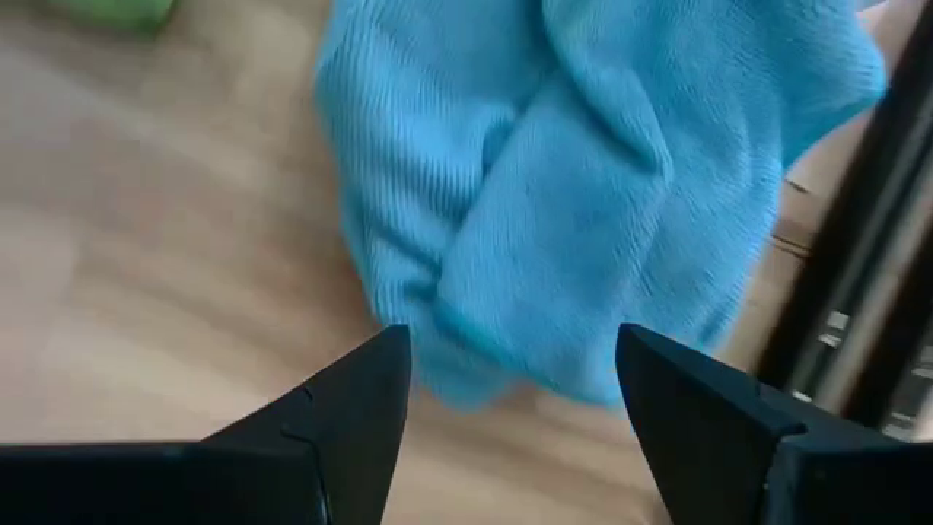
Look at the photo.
Operator: Which way is the blue towel at (583, 190), left or right of the gripper jaws?
(A) right
(B) left
Robot: A
Operator: What is the depth gap between the gripper fingertips and the blue towel at (583, 190), along the approach direction only?
(A) 46 millimetres
(B) 31 millimetres
Robot: A
